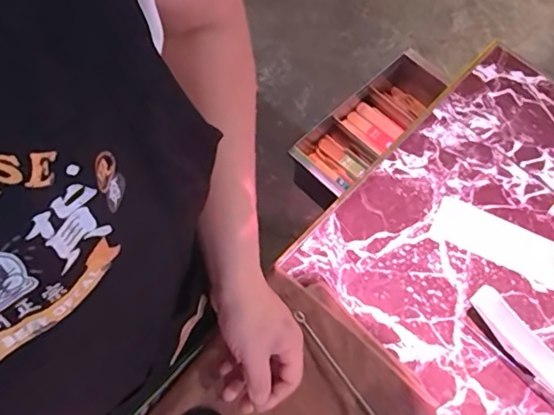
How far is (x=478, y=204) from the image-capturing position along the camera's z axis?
638mm

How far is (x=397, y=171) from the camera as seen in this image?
2.154ft

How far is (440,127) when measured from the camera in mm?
679

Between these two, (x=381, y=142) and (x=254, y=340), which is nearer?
(x=254, y=340)

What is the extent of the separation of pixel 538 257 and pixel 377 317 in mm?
211

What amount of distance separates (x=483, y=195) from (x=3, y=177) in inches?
22.21

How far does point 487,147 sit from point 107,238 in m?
0.547

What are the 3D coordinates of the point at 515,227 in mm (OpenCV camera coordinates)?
(295, 24, 622)

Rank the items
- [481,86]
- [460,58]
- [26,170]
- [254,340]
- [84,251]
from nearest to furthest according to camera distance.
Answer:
[26,170] < [84,251] < [254,340] < [481,86] < [460,58]

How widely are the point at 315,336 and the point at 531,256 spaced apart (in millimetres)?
278

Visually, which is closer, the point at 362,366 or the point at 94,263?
the point at 94,263

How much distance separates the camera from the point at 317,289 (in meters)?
0.590

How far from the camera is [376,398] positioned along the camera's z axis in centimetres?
54.2

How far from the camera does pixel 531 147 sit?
2.189 feet

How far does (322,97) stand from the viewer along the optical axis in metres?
1.629

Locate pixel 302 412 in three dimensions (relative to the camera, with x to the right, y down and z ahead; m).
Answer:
(0.028, 0.213, 0.545)

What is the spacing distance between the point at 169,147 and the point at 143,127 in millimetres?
30

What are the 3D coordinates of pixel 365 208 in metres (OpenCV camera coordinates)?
(0.111, 0.000, 0.635)

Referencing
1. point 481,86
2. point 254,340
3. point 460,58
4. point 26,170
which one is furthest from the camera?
point 460,58

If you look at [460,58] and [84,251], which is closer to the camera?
[84,251]

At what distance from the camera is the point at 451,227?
0.623 m

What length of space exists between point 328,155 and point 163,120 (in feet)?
1.765

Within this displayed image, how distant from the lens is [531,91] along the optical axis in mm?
706
